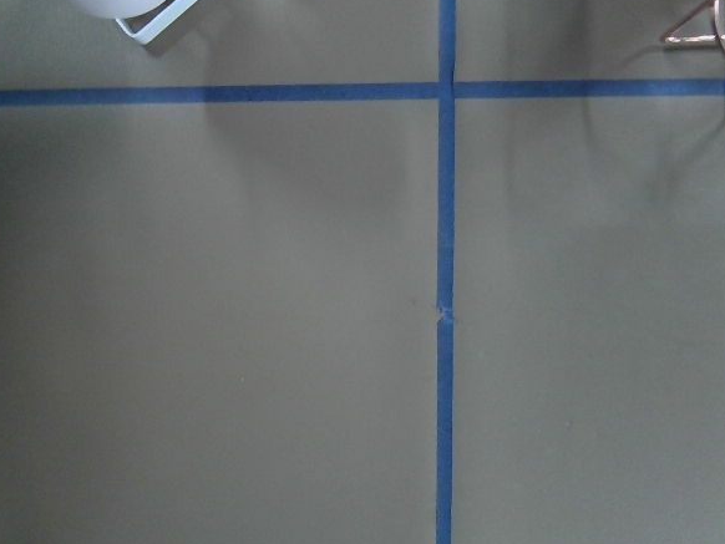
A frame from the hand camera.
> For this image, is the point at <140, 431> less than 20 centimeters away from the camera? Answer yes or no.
no
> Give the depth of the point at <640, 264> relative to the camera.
35.0 centimeters, roughly.
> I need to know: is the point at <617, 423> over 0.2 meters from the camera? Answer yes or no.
yes
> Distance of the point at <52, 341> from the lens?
I'd say 37.4 centimeters.
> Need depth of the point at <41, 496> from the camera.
The depth is 38.2 centimeters.
